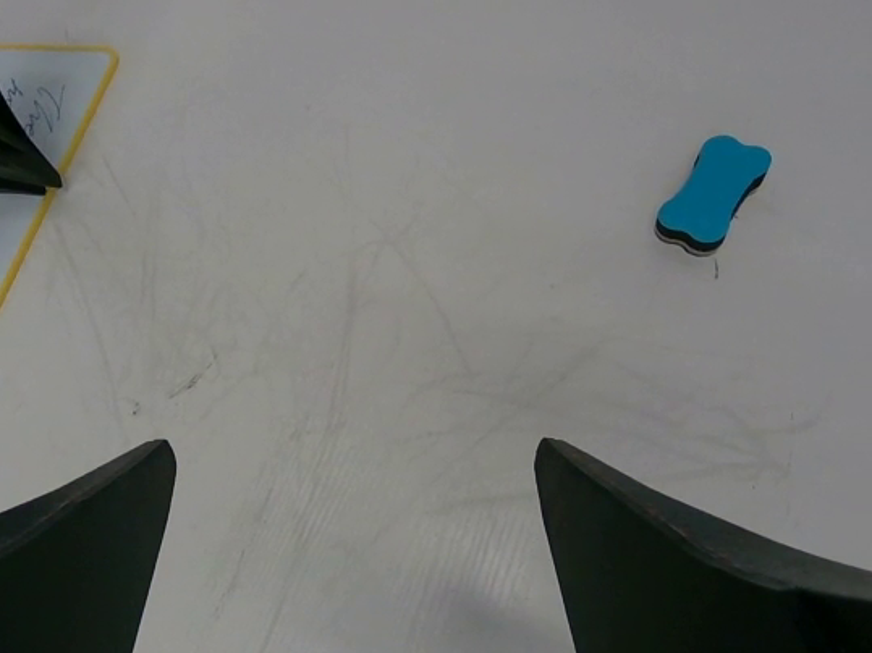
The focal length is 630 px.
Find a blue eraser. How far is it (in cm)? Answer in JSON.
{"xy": [711, 191], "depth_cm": 37.6}
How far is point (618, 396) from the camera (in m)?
0.369
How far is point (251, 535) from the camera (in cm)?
40.3
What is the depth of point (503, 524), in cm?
36.3
